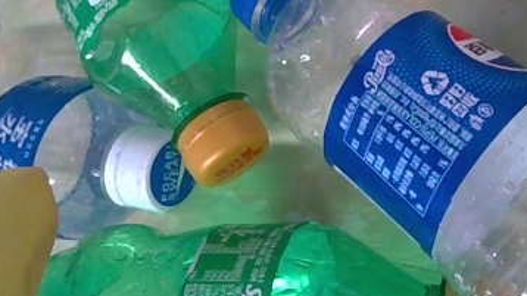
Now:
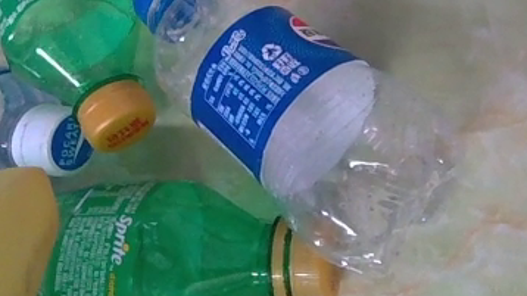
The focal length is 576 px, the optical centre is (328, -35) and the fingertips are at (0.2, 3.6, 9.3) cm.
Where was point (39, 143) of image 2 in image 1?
[136, 178]
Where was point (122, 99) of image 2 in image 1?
[230, 125]
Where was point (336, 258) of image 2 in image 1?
out of view
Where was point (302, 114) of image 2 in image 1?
[491, 174]
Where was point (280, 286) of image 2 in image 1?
out of view
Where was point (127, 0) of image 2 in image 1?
out of view
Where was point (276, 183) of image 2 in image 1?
[453, 261]
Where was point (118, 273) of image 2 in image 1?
out of view
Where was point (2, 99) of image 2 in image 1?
[88, 121]
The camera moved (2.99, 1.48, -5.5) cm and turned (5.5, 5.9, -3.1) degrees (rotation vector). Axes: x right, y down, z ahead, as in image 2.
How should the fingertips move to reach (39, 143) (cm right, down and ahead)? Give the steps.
Same point in image 1: (136, 178)
Lens distortion: small
With the camera's turn undone = (136, 178) rotated by (-5.5, -5.9, 3.1) degrees = (44, 241)
Parallax in y = 241 - 143 = 98 px
Pixels from centre = 241 - (-35) = 276 px
Depth = (focal length · move down - pixels from centre · move ahead) / parallax = (576 · 1.48 - 276 · (-5.5)) / 98 = (852.48 - (-1518)) / 98 = 2370.48 / 98 = 24.2 cm
Right of the camera ≈ -12.3 cm
Down from the camera ≈ 7.6 cm
From the fingertips = (right, down, depth) - fingertips = (-12.3, 7.6, 24.2) - (0.2, 3.6, 9.3) = (-12.5, 4.0, 14.9) cm
Is that point where the fingertips would close? no
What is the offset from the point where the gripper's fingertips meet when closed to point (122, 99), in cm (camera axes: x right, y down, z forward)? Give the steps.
Same point in image 1: (230, 125)
Lens distortion: small
With the camera's turn undone = (230, 125) rotated by (-5.5, -5.9, 3.1) degrees = (153, 184)
Parallax in y = 184 - 99 = 85 px
Pixels from centre = 184 - (-35) = 219 px
Depth = (focal length · move down - pixels from centre · move ahead) / parallax = (576 · 1.48 - 219 · (-5.5)) / 85 = (852.48 - (-1204.5)) / 85 = 2056.98 / 85 = 24.2 cm
Right of the camera = (x - centre x) · depth / focal length = (122 - 328) · 24.2 / 576 = -8.7 cm
Down from the camera = (y - centre y) · depth / focal length = (99 - (-35)) · 24.2 / 576 = 5.6 cm
From the fingertips = (right, down, depth) - fingertips = (-8.7, 5.6, 24.2) - (0.2, 3.6, 9.3) = (-8.9, 2.0, 14.9) cm
Is that point where the fingertips would close? no
